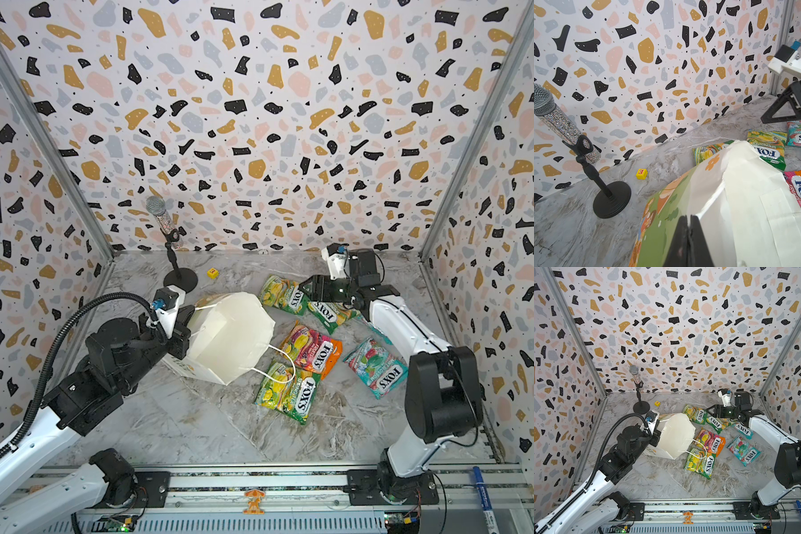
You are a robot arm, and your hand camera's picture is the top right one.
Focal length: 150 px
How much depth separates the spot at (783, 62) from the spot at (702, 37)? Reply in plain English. I'd say 27.2 cm.
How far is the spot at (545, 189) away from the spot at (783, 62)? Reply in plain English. Roughly 81.0 cm.
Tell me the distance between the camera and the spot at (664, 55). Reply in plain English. Close to 53.3 cm.
